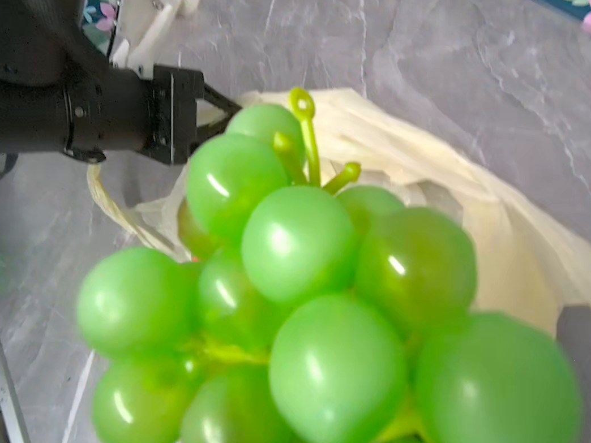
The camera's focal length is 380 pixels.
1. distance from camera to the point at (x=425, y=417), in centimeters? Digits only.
6.3
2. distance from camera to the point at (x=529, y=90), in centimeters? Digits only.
41.6
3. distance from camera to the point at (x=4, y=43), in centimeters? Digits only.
19.8
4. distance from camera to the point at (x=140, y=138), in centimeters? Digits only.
28.5
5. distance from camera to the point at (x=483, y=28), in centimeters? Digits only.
47.3
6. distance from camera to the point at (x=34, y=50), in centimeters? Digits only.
20.7
